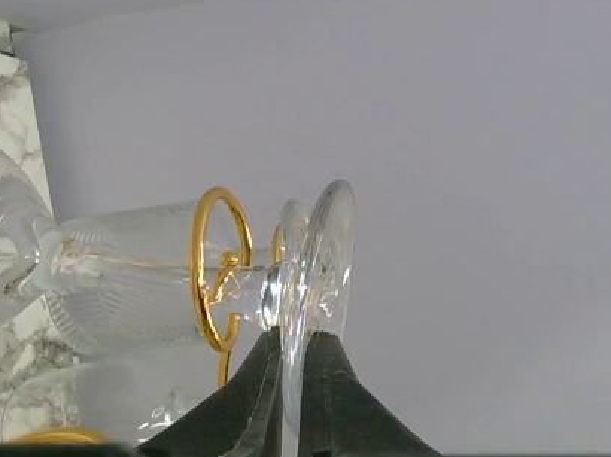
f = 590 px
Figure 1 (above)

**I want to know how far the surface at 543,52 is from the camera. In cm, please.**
58.6

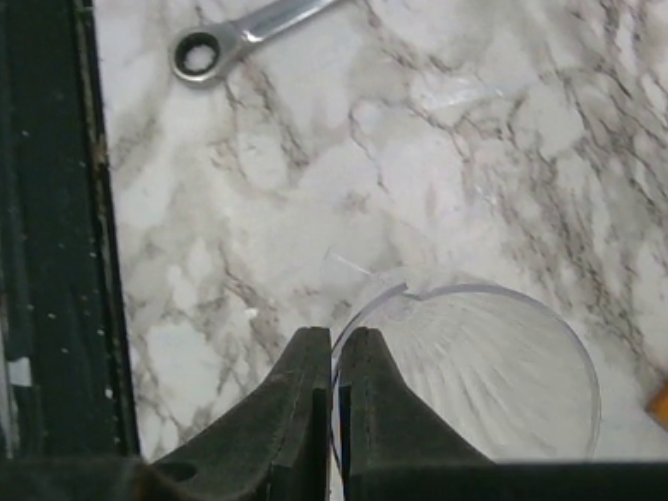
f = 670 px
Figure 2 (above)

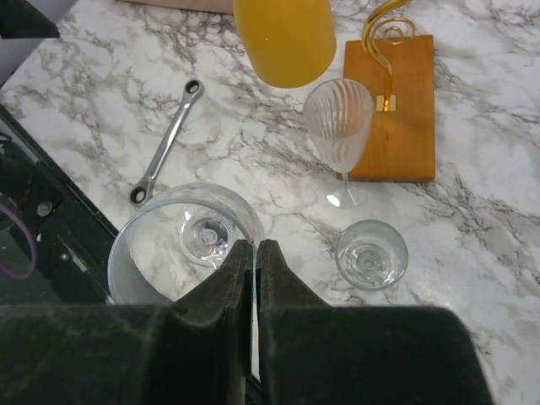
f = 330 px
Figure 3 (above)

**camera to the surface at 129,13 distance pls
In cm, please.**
65.0

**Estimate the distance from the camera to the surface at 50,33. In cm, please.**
35.7

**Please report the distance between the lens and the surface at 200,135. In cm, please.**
53.3

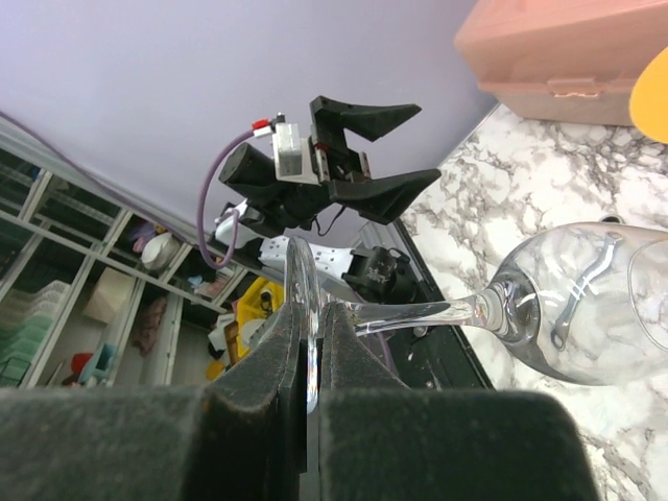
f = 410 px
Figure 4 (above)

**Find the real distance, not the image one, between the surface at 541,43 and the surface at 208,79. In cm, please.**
56.0

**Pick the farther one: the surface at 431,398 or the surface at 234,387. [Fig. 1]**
surface at 431,398

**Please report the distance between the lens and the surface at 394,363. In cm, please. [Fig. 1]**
64.3

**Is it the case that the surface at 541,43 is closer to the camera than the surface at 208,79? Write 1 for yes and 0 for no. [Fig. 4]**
1

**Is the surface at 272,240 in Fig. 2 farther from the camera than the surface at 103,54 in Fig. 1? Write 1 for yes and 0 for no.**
0

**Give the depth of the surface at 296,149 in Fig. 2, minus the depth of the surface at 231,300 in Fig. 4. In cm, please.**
-236.0

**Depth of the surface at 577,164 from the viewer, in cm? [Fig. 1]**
58.6

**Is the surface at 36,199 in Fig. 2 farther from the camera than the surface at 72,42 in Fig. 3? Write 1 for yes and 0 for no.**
0

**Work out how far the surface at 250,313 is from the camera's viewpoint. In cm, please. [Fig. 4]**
232.4

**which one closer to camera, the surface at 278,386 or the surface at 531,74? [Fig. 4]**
surface at 278,386

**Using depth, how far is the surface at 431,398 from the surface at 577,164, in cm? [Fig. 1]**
29.4

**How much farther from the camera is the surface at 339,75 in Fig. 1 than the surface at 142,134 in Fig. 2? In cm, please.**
22.2

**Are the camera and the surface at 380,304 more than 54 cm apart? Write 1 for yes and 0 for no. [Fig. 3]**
0

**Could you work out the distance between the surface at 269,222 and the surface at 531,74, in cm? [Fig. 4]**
44.3

